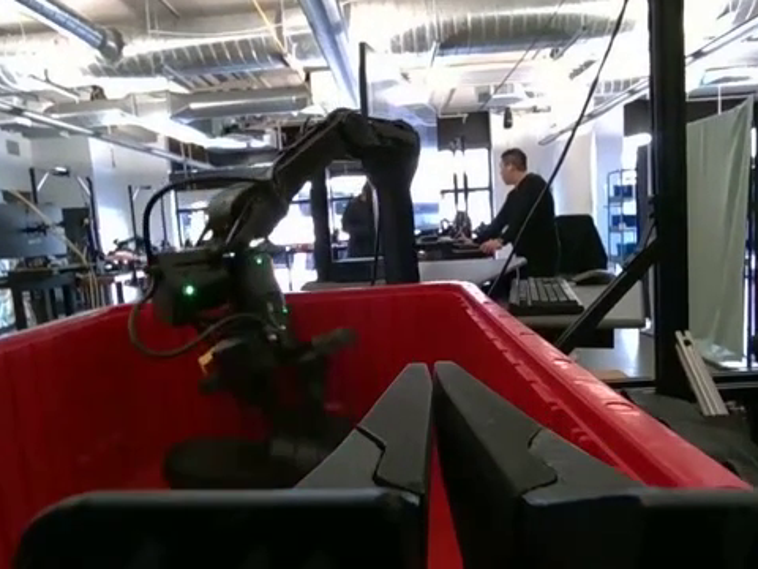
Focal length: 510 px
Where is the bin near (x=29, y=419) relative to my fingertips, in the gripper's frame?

left: 30.3 centimetres, down: 19.1 centimetres, forward: 26.4 centimetres

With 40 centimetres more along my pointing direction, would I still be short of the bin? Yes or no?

no

